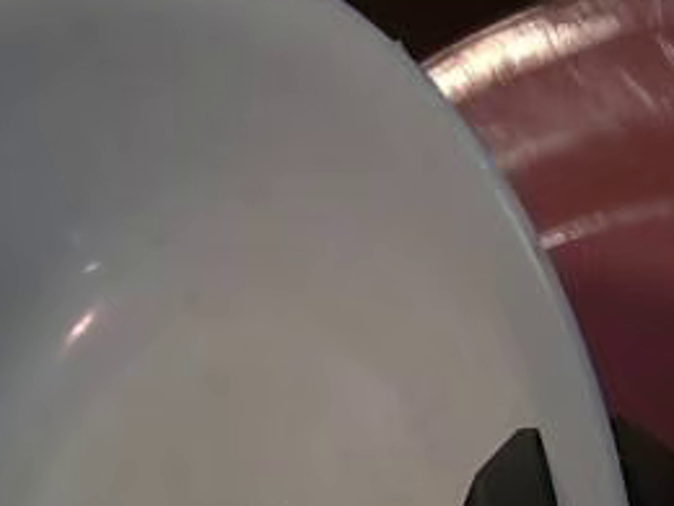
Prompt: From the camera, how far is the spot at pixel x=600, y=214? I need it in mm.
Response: 169 millimetres

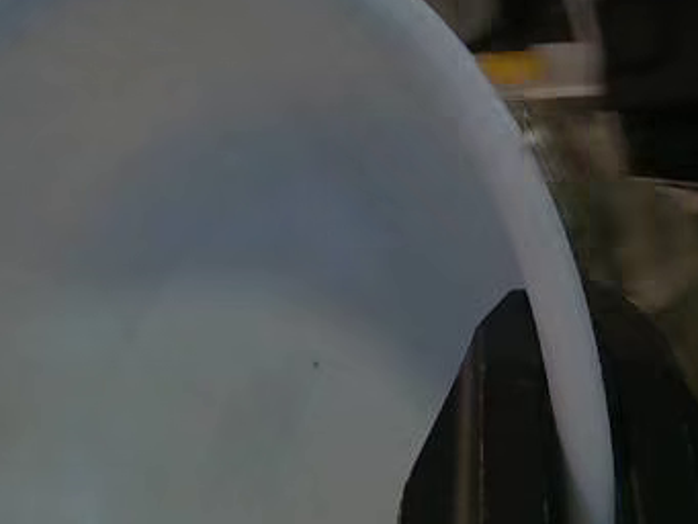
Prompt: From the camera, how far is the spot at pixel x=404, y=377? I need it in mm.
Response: 122 millimetres

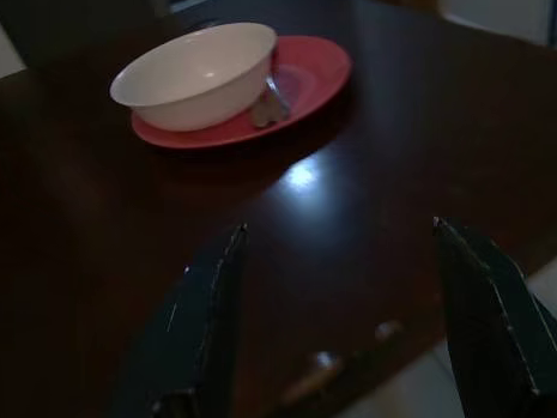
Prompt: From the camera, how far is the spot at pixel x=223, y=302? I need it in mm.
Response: 86 millimetres

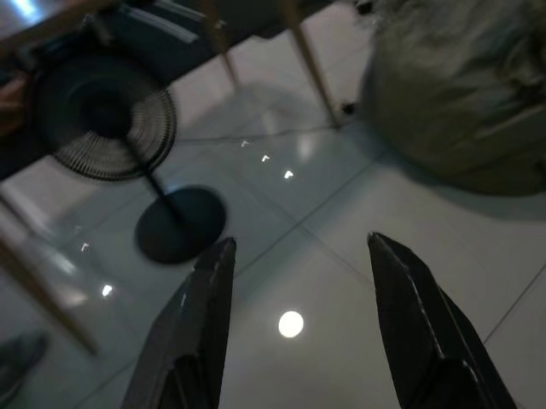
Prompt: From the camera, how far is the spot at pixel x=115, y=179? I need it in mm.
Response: 869 millimetres

